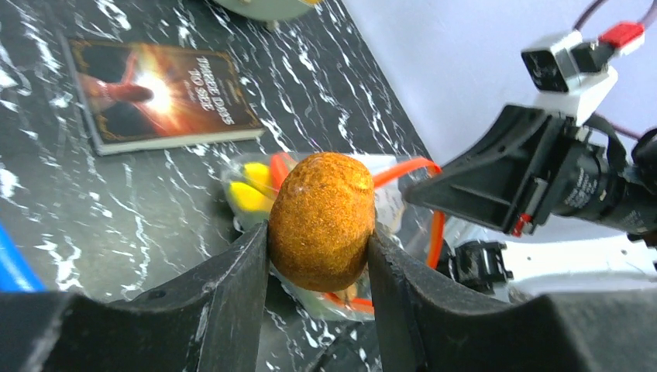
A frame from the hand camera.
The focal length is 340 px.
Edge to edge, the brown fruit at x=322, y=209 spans 1.7 inches.
